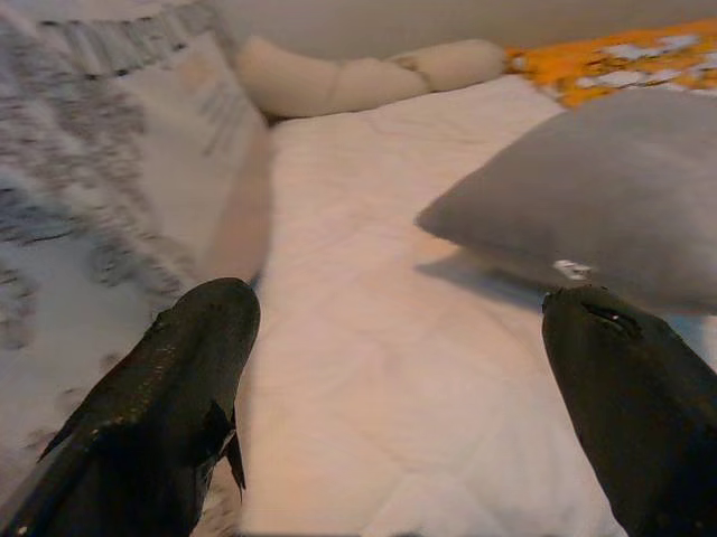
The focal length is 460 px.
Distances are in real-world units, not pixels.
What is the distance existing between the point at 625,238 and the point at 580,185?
0.066 meters

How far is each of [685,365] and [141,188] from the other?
15.99 inches

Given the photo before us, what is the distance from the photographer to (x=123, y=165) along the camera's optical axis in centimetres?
37.4

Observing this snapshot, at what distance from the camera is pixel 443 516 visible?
11.91 inches

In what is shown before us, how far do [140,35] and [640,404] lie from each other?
63.1cm

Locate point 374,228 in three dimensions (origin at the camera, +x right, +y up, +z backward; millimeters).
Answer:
(16, 58, -650)

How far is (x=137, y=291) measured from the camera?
338mm

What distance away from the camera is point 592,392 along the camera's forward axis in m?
0.081

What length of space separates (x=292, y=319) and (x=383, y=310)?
100 millimetres

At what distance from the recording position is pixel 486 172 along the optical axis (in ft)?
1.511

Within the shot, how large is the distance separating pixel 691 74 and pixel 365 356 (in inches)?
43.23

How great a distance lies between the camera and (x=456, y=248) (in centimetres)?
56.5

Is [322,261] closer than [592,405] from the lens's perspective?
No

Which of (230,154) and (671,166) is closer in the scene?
(671,166)

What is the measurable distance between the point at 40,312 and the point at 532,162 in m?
0.411

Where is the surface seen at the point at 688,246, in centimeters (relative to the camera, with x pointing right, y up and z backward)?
(23.6, 1.7, -32.9)

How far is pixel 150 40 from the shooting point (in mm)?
557

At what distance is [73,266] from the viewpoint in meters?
0.289

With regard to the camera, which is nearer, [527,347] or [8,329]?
[8,329]

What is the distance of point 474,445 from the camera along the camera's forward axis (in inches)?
13.17

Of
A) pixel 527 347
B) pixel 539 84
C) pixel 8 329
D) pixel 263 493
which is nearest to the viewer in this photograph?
pixel 8 329

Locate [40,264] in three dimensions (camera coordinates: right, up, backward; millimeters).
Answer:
(-192, 3, -267)

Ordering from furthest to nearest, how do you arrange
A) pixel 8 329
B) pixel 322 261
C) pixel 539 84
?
1. pixel 539 84
2. pixel 322 261
3. pixel 8 329
